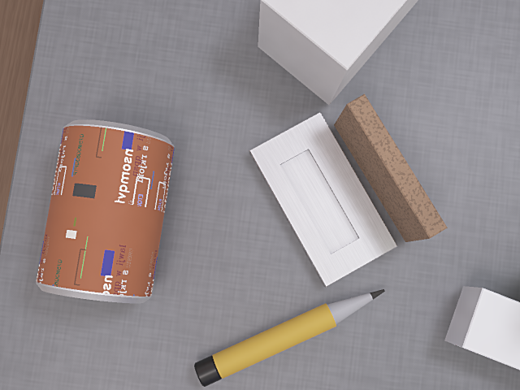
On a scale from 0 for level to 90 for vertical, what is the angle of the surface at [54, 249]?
36°
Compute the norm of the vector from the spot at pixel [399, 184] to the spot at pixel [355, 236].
6.6 centimetres
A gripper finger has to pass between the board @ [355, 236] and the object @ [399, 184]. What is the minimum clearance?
0.6 centimetres
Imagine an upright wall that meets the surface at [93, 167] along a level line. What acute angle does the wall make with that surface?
83°
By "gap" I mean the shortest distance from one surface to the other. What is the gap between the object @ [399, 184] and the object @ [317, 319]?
3.8 centimetres
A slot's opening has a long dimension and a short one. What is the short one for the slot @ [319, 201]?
2.4 centimetres
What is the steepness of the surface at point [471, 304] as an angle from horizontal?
90°
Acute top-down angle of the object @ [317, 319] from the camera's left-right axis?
24°
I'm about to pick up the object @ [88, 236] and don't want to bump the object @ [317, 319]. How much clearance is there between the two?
5.7 centimetres
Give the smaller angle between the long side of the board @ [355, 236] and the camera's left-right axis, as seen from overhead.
61°
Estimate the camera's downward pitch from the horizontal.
83°
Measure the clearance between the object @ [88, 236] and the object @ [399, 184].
11.6 centimetres
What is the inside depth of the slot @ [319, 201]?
0.3 centimetres
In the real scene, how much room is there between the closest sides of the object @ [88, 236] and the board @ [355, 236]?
5.4 centimetres
